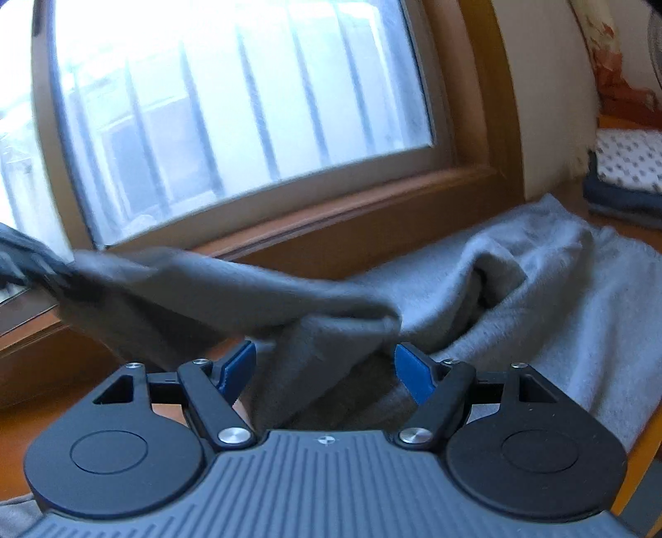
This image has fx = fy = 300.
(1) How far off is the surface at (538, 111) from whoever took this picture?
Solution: 52.6 centimeters.
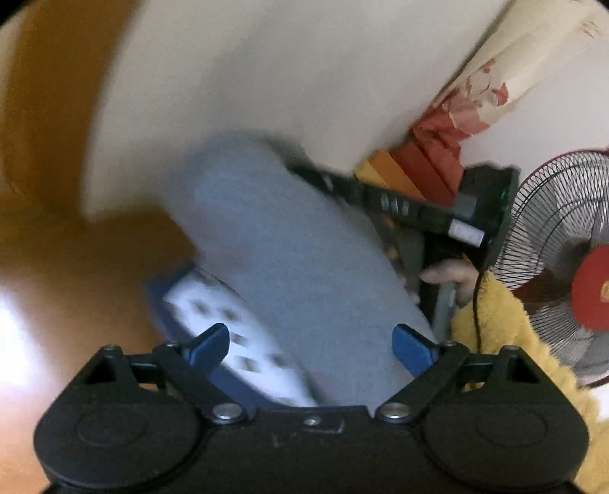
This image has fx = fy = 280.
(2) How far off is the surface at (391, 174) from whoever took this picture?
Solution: 63.3 centimeters.
